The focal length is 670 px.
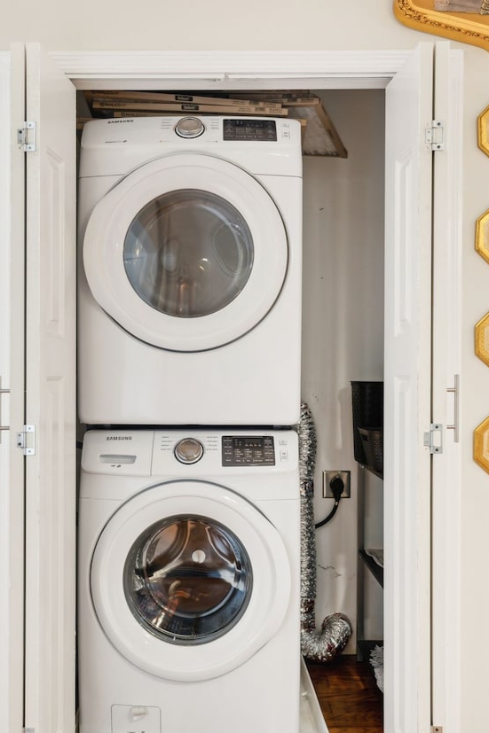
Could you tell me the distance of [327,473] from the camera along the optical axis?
2.60 metres

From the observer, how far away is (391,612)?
5.84ft

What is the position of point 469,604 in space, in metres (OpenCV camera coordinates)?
(0.63, 0.67, 1.89)

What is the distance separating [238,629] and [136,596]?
32 centimetres

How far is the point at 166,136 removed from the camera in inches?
76.6

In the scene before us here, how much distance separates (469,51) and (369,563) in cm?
163

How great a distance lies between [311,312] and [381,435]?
2.12ft

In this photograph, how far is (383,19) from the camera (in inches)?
71.8

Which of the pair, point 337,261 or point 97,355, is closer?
point 97,355

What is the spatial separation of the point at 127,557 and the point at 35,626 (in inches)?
16.1

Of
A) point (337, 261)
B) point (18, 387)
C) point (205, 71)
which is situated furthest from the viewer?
point (337, 261)

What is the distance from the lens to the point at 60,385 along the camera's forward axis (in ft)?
5.73

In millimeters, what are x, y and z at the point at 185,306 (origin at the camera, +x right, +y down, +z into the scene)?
(-174, -179, 1973)

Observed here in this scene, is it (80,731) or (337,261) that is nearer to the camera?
(80,731)

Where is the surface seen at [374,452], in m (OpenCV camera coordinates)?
(0.43, 0.28, 2.21)

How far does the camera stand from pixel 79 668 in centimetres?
192

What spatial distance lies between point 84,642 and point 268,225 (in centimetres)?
130

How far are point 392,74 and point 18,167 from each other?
1.04 m

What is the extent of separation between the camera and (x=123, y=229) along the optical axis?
1.91 meters

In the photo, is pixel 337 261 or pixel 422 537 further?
pixel 337 261

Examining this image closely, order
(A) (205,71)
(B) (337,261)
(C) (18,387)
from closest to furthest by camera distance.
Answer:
(C) (18,387) → (A) (205,71) → (B) (337,261)

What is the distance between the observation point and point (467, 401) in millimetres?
1884

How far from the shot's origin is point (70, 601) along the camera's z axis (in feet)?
5.94
